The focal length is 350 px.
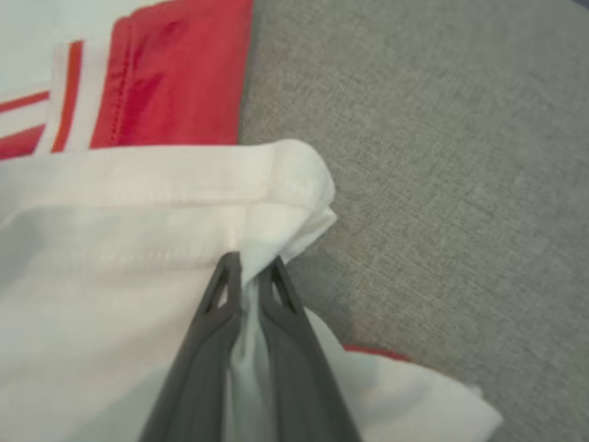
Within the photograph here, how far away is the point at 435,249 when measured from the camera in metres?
0.116

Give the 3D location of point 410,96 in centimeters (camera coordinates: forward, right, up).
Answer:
(12.8, 3.9, 4.2)

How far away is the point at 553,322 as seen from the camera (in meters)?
0.113

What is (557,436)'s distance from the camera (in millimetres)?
105

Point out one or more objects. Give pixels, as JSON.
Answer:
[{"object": "white sleeve", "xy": [100, 248]}]

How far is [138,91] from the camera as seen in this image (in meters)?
0.116

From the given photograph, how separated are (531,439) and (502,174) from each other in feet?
0.256

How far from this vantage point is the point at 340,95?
0.126 meters

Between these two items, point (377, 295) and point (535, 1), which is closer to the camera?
point (377, 295)

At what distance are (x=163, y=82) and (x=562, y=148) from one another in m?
0.135

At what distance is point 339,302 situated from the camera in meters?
0.111

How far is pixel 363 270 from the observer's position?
0.113 meters

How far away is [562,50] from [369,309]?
11.8 cm

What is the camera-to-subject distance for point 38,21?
124mm

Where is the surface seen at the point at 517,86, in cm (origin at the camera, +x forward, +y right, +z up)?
(13.3, 7.6, 4.6)

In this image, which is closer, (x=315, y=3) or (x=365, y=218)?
(x=365, y=218)

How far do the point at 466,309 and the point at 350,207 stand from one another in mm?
45
